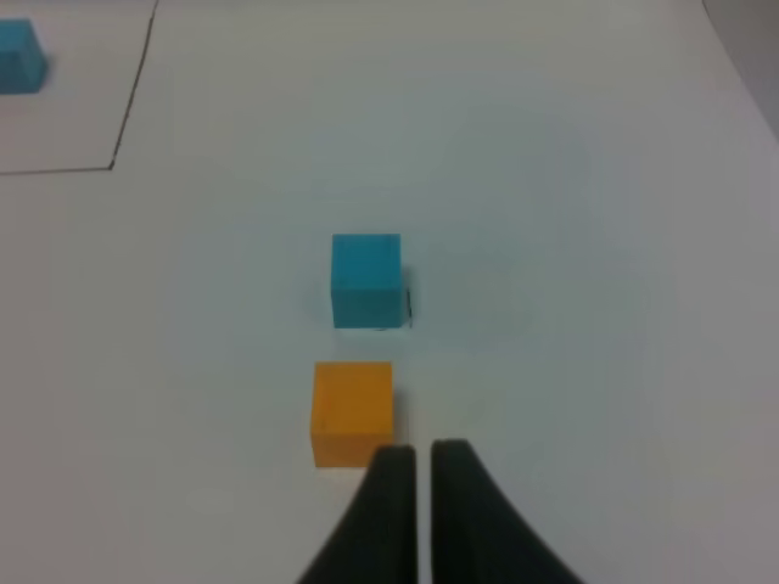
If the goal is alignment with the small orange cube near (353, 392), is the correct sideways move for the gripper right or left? left
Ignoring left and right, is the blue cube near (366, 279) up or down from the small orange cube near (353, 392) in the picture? up
